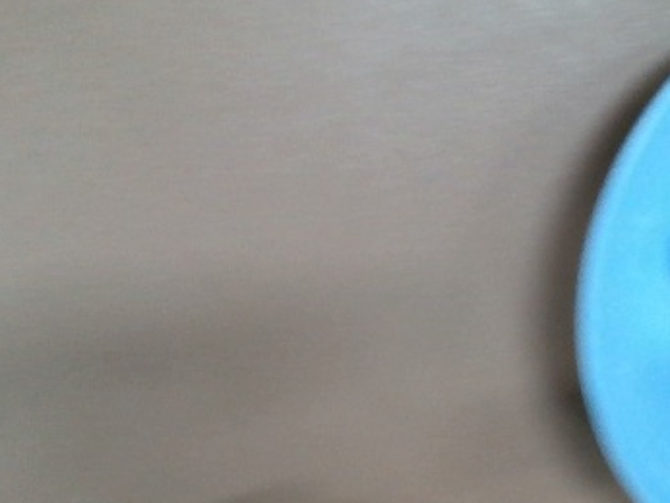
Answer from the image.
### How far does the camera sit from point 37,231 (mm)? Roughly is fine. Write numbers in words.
Two hundred twenty-five millimetres

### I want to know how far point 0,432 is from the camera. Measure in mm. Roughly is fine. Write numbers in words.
Two hundred thirty-one millimetres

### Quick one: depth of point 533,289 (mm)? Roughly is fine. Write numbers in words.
Two hundred thirty-two millimetres

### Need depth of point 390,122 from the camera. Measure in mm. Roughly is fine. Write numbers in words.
Two hundred twenty-six millimetres

